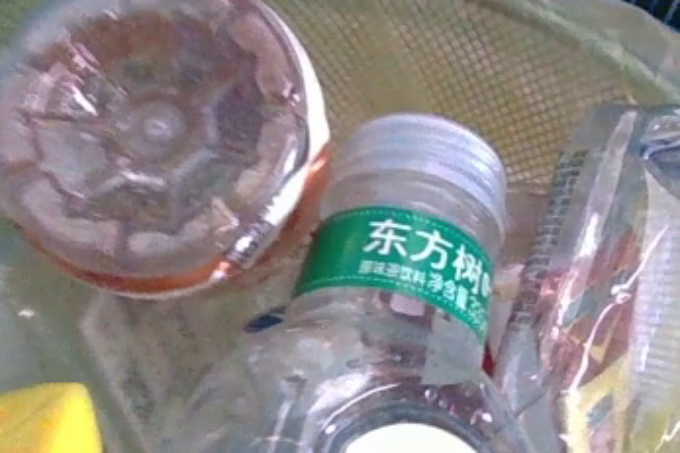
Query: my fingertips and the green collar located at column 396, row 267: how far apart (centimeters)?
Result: 5.1 centimeters
